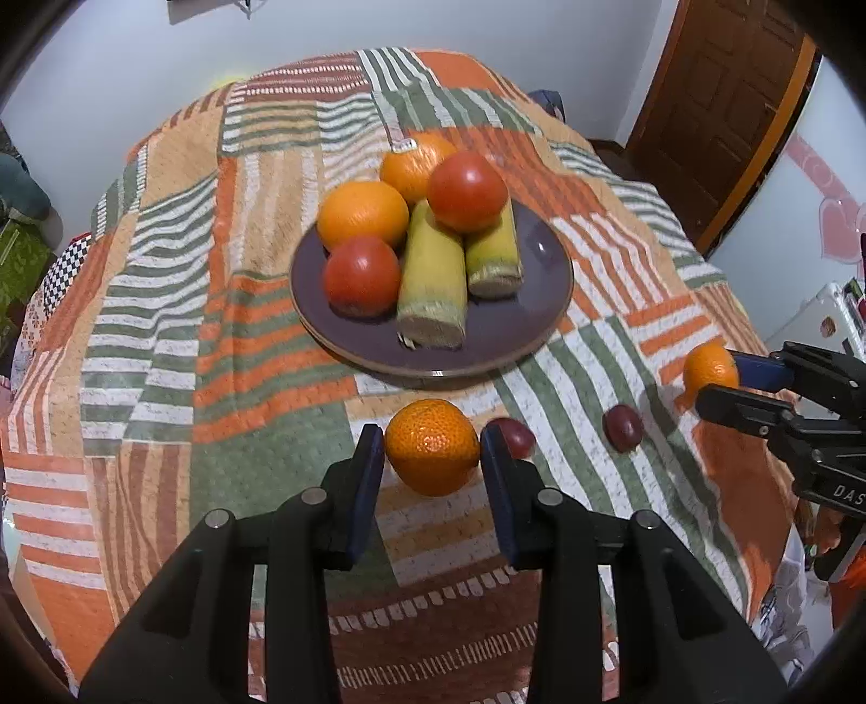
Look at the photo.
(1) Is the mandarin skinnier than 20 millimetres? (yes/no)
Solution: no
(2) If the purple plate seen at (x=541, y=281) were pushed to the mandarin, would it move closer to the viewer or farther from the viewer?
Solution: closer
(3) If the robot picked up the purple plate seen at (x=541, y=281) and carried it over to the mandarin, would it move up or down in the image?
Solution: down
